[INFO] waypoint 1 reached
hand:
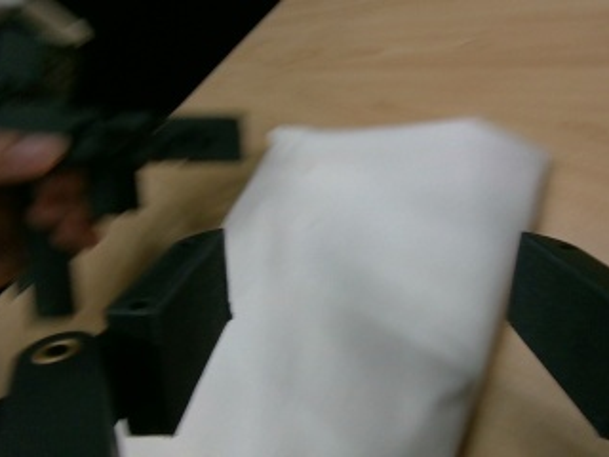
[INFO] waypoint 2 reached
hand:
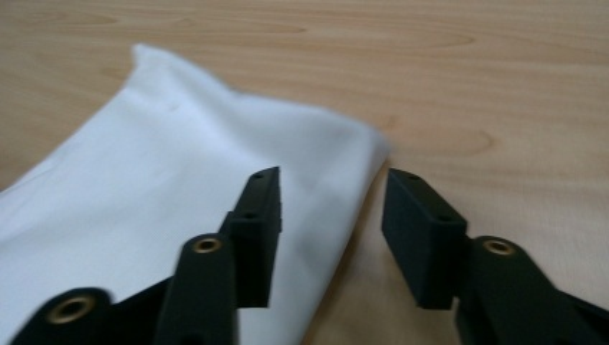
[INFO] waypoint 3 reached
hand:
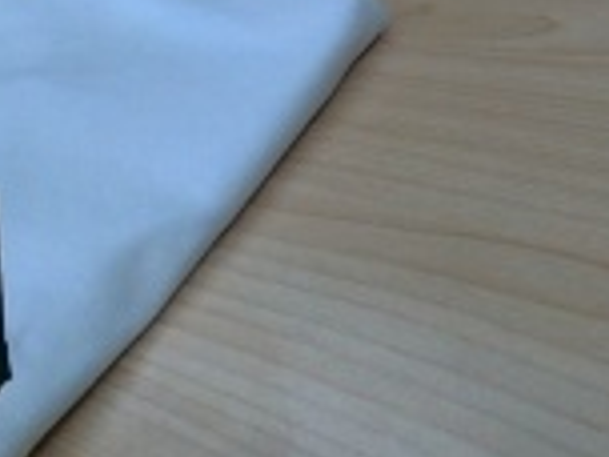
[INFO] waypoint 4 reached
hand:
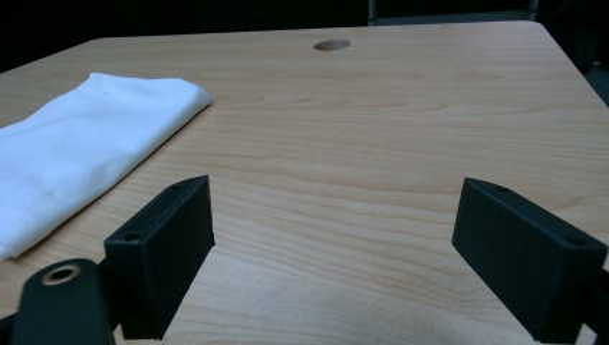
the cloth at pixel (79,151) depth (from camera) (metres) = 0.23
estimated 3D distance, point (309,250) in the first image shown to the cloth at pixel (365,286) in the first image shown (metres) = 0.04
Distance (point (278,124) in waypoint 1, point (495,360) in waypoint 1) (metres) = 0.24
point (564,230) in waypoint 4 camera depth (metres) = 0.07
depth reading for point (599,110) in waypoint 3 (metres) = 0.24
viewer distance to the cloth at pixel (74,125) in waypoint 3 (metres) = 0.24
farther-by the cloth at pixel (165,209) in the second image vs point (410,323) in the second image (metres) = 0.05
